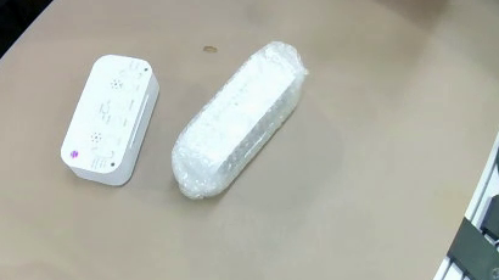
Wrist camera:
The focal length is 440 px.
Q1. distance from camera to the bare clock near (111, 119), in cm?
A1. 44.5 centimetres

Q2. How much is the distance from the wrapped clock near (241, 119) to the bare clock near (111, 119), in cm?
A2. 13.8 centimetres

